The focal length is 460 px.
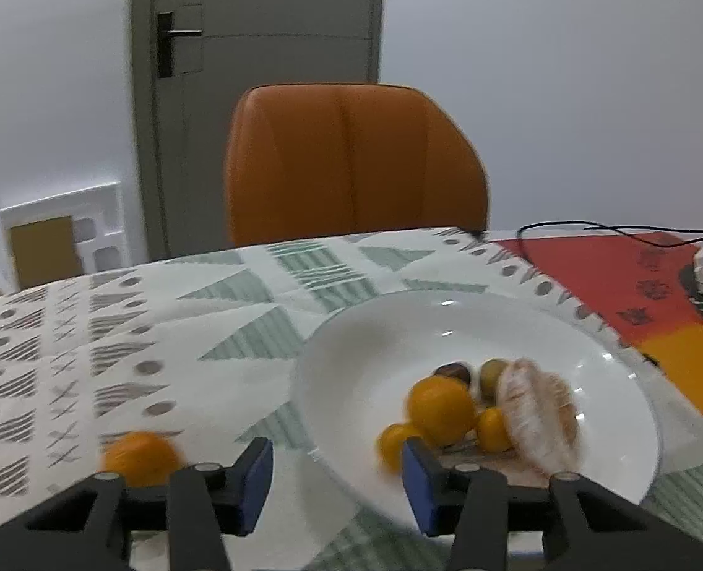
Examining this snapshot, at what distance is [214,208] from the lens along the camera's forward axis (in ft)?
5.200

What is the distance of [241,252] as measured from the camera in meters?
0.450

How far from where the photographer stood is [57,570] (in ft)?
0.159

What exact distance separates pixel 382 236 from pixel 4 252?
1.478m

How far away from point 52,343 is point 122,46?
133.7 centimetres

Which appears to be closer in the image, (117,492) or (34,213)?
(117,492)

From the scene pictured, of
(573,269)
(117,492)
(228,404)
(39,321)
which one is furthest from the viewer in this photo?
(573,269)

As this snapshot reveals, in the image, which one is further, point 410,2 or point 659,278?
point 410,2

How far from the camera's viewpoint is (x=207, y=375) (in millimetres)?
276

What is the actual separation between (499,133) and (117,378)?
1.127 meters

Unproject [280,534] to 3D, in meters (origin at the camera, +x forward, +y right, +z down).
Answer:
(0.184, -0.032, 0.111)

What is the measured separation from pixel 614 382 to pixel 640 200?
71.8 cm

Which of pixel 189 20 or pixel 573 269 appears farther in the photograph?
pixel 189 20

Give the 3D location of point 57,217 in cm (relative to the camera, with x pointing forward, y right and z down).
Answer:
(130.6, -97.4, -25.5)

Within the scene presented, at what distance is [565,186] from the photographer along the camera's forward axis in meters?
0.966

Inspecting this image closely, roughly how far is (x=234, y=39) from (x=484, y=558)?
5.317ft

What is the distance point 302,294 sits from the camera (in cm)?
36.7

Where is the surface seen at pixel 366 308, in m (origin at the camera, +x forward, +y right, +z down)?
(0.291, 0.009, 0.014)

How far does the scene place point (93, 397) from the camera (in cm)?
24.8

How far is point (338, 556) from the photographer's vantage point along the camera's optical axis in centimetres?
17.4

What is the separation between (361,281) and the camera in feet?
1.291

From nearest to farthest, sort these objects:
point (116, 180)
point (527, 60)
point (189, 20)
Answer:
point (527, 60) < point (189, 20) < point (116, 180)

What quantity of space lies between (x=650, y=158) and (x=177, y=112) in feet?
4.481
